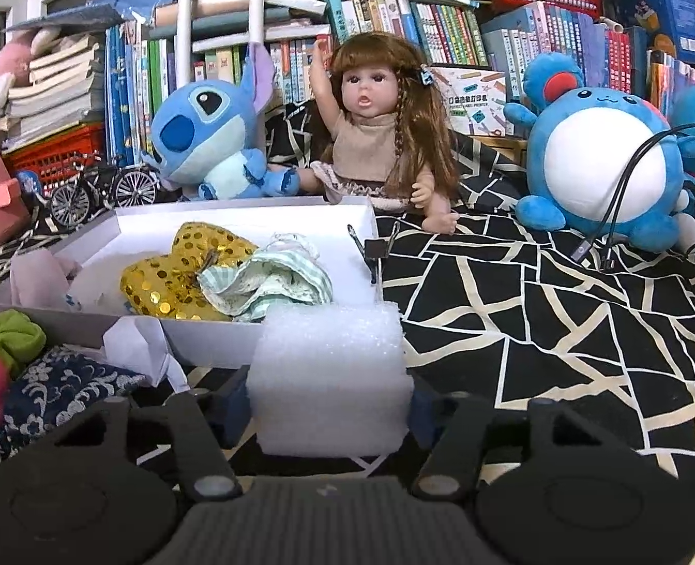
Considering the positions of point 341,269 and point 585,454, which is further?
point 341,269

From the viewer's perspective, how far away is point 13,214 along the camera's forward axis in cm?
43.7

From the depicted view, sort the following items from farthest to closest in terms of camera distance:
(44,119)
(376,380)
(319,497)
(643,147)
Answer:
1. (44,119)
2. (643,147)
3. (376,380)
4. (319,497)

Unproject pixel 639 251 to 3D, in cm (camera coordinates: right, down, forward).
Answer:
(33.6, -3.5, 34.8)

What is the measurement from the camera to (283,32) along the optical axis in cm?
44.8

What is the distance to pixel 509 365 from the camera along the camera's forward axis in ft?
0.678

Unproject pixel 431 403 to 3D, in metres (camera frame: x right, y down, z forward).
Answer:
(0.023, 0.033, 0.101)

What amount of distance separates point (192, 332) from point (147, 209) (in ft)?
0.894

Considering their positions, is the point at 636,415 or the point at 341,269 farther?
the point at 341,269

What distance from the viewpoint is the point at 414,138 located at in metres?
0.404

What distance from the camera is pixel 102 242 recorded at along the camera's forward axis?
361 millimetres

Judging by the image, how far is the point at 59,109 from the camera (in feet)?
1.396

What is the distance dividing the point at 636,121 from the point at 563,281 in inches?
8.69

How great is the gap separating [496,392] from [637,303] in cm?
18.8

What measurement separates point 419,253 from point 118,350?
0.846 ft

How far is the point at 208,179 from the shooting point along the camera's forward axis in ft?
1.413

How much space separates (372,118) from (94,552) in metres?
0.435

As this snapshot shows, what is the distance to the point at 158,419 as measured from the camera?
78mm

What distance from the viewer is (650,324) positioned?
9.09 inches

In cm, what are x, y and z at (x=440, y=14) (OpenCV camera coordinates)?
(14.8, -40.9, 47.5)

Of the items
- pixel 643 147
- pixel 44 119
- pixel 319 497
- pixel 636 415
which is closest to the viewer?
pixel 319 497

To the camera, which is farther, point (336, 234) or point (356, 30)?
point (356, 30)

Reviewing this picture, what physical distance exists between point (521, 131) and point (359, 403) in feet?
1.675
